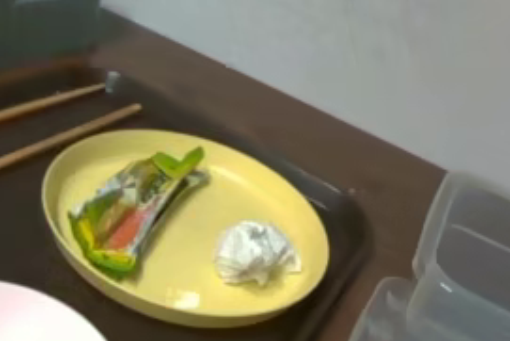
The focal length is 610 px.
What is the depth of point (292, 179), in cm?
48.8
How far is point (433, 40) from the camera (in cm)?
57.0
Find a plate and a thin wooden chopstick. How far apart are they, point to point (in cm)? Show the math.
Plate: pixel (177, 291), depth ≈ 34.8 cm
Thin wooden chopstick: pixel (14, 157), depth ≈ 41.0 cm
Gap in the image plane ≈ 13.8 cm
Depth gap = 41.0 - 34.8 = 6.2 cm
Straight-line distance = √(gap in the image plane² + depth gap²) = √(13.8² + 6.2²) = 15.1 cm
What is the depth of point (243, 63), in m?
0.67
